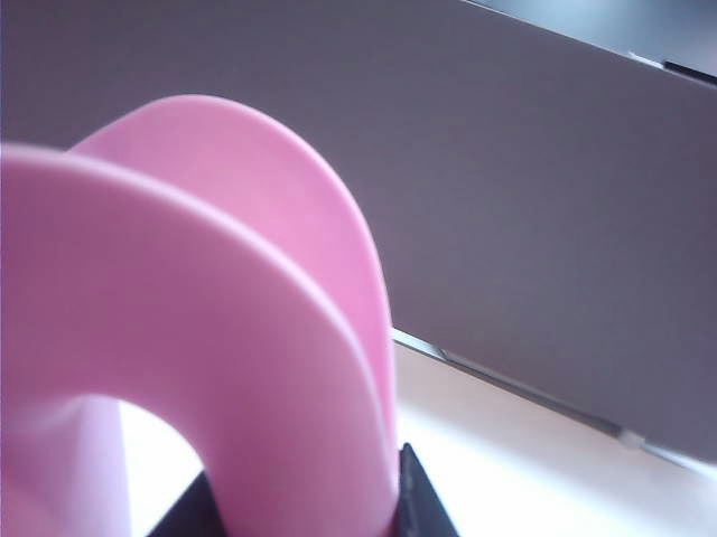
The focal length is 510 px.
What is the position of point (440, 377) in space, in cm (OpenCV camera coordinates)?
(8.4, 12.2, 56.1)

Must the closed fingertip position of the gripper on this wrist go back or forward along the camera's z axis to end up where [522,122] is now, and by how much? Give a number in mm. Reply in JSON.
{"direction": "forward", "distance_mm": 344}

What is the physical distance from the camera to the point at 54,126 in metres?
0.56

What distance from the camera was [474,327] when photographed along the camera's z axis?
539 mm

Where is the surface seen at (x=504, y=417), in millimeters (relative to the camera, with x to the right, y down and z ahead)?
(146, 158, 533)

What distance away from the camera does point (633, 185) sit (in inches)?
17.26

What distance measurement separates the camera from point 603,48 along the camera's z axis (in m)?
0.40

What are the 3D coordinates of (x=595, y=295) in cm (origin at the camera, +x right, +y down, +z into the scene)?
(22.0, 2.8, 48.9)

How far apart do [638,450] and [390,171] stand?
1.336 ft

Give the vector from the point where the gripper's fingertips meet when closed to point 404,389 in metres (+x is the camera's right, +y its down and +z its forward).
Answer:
(0.050, 0.089, 0.427)

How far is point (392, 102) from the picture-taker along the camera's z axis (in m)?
0.46

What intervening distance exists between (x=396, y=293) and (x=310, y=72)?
237 mm

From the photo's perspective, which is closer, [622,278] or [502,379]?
[622,278]

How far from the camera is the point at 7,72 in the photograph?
21.34 inches

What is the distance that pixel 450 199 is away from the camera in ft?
1.59

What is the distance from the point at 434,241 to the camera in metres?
0.51

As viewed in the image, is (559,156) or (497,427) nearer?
(559,156)

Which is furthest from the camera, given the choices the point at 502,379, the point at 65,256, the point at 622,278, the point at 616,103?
the point at 502,379

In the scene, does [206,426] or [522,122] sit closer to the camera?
[206,426]

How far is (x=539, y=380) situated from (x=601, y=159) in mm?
242

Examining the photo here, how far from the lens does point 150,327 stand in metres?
0.08

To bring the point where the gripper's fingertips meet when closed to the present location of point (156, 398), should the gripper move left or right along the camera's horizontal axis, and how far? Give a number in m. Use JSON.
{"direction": "left", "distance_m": 0.025}

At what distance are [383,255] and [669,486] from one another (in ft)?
1.23

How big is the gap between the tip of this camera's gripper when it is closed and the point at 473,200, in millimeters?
411

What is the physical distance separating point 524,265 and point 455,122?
0.15 metres

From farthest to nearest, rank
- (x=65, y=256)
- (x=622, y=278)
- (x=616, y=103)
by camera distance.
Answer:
1. (x=622, y=278)
2. (x=616, y=103)
3. (x=65, y=256)

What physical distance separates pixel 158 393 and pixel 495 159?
0.42m
